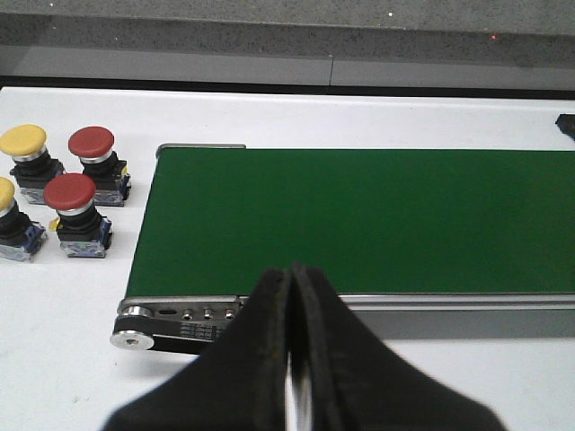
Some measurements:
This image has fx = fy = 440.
From the fingertips, how far forward (along the gripper axis) is the yellow-capped button? Answer: 277 millimeters.
Determine whether the yellow-capped button is positioned to the right of the gripper in the frame. Answer: No.
